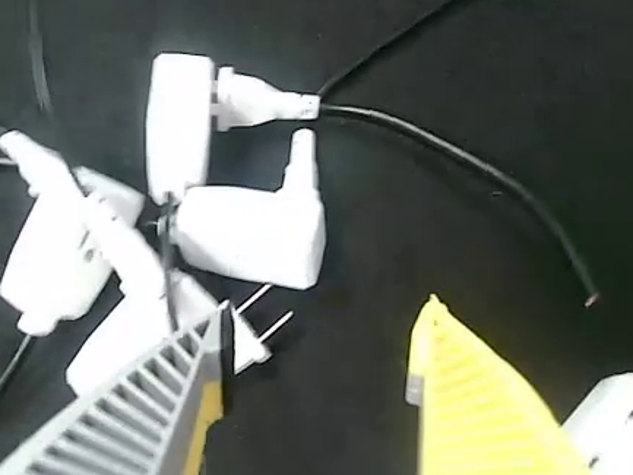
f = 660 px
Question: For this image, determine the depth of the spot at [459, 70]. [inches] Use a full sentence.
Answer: In this image, the depth of the spot at [459, 70] is roughly 10.7 in.

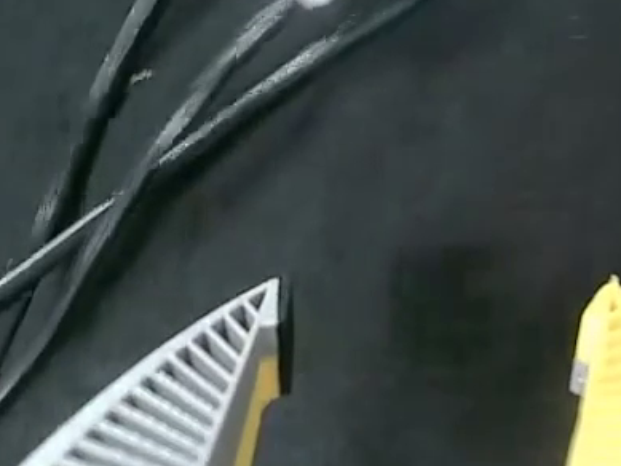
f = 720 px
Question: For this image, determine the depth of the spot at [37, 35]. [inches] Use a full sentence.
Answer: In this image, the depth of the spot at [37, 35] is roughly 7.3 in.

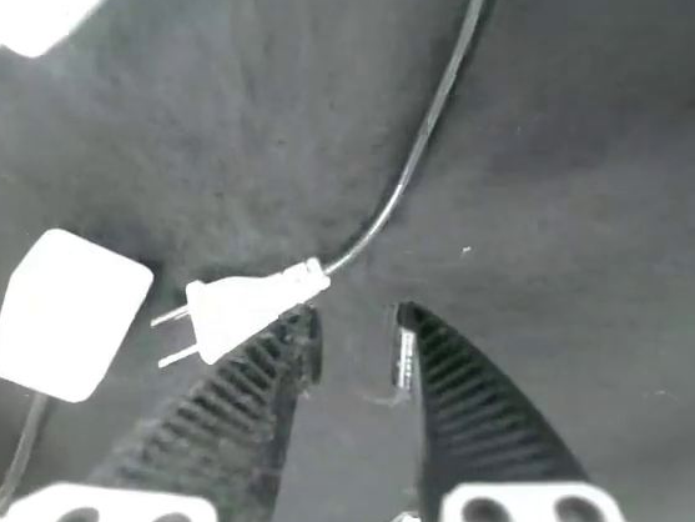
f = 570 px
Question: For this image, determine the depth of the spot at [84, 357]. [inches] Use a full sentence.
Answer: In this image, the depth of the spot at [84, 357] is roughly 6.8 in.

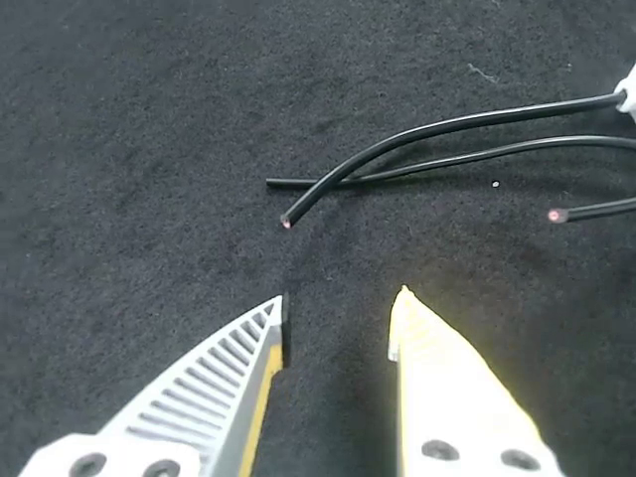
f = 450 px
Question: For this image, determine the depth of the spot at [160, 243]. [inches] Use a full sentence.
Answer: In this image, the depth of the spot at [160, 243] is roughly 6.7 in.

